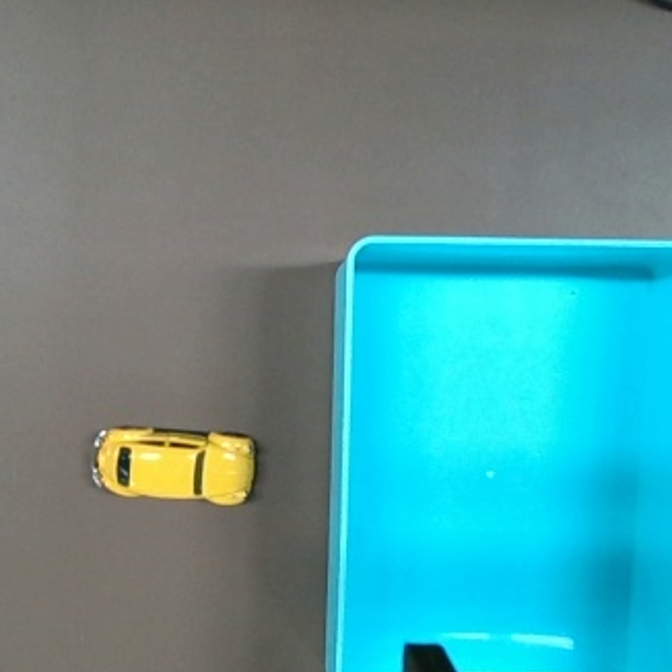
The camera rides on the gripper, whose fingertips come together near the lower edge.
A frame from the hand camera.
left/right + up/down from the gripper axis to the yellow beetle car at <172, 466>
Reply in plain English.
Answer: The in-plane displacement from the gripper axis to the yellow beetle car at <172, 466> amounts to 2 cm to the left and 5 cm down.
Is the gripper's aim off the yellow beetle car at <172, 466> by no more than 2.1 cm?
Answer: no
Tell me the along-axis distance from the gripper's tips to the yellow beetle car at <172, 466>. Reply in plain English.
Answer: Only counting the approach direction, the yellow beetle car at <172, 466> is forward of the fingertip plane by 36 cm.
